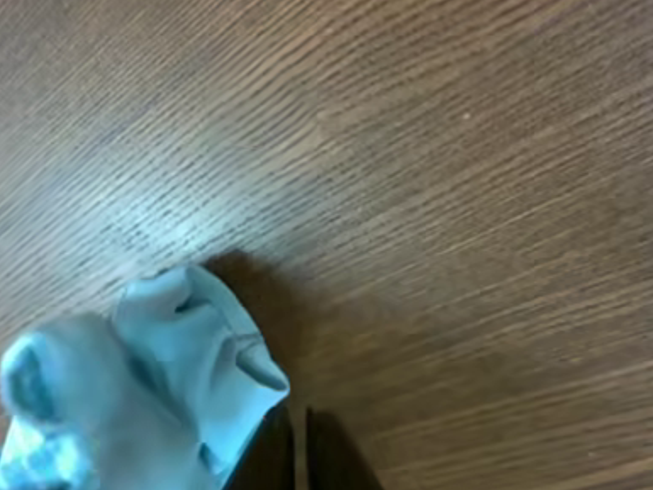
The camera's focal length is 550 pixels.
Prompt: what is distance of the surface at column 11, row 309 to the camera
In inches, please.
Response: about 10 in

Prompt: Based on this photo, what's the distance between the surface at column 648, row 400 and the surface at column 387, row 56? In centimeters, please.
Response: about 12 cm

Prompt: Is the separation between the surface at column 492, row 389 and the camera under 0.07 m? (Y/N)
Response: N

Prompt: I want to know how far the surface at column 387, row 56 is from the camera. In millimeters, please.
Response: about 161 mm

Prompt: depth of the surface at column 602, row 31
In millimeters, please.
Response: about 140 mm

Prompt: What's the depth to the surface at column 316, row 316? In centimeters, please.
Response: about 19 cm

